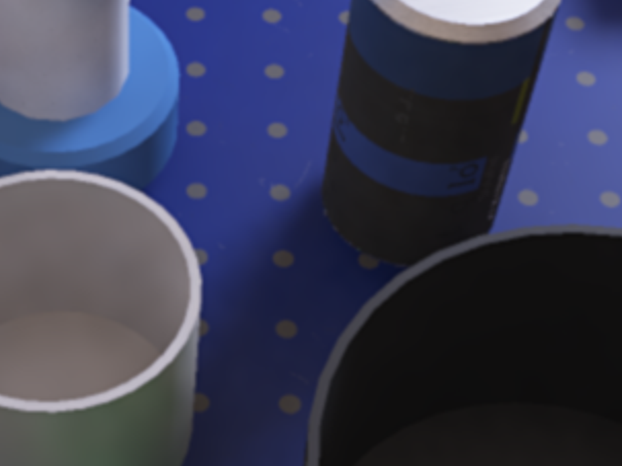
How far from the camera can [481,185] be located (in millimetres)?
563

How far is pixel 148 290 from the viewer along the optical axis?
536 mm

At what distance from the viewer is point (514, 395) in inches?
21.79

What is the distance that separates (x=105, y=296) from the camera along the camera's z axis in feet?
1.814

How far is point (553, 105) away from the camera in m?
0.653

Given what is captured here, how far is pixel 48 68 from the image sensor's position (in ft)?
1.827

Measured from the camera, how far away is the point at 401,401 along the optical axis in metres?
0.529
